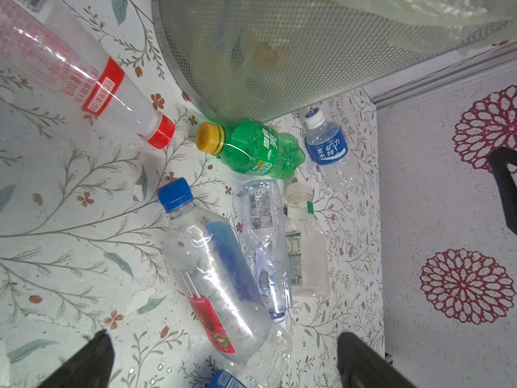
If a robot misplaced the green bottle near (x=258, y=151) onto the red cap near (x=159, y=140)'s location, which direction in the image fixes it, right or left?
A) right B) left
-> A) right
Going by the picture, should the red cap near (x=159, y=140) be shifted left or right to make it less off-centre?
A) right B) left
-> A) right
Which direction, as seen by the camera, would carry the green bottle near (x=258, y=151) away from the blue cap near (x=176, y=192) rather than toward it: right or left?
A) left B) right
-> B) right
